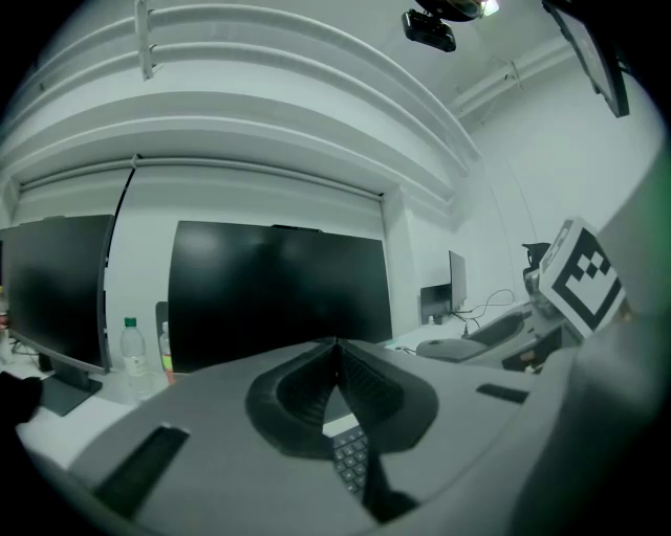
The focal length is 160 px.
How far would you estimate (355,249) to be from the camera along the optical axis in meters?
0.427

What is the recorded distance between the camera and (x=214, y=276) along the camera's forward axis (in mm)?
258

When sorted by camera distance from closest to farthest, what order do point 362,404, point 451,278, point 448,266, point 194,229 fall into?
point 362,404 → point 194,229 → point 451,278 → point 448,266

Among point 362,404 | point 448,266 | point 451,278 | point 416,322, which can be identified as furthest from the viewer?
point 448,266

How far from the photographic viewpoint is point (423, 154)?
1244 mm

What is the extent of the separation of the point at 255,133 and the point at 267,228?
678mm

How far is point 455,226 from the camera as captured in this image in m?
1.531

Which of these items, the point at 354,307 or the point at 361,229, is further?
the point at 361,229

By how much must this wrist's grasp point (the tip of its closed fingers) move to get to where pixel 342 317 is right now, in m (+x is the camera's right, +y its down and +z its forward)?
(0.009, 0.072, 0.257)

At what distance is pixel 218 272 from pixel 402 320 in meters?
1.097

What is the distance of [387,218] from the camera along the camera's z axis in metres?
1.191

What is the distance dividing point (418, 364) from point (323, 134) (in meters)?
1.154

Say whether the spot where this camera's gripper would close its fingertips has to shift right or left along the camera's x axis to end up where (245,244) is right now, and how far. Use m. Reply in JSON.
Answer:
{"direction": "left", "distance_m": 0.190}

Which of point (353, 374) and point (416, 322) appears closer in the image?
point (353, 374)

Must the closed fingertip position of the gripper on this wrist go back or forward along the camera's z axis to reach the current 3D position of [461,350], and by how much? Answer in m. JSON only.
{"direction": "forward", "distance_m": 0.019}

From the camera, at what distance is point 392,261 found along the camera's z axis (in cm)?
113.3

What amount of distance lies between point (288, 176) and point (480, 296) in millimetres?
2030

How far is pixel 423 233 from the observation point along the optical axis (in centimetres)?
115.9

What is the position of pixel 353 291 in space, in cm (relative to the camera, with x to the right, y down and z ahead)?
(4.8, 6.7, 39.6)

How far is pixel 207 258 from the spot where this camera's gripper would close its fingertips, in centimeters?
30.2

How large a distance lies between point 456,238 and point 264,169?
1.942m

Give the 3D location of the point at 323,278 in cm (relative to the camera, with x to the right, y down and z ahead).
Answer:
(-2.7, 3.2, 36.3)

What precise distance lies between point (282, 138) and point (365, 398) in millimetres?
983

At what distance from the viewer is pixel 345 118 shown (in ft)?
2.543

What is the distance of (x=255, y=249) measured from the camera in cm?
30.5

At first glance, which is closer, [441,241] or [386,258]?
[386,258]

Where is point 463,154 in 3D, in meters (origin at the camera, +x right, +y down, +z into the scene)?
(1.507, -1.303, 1.310)
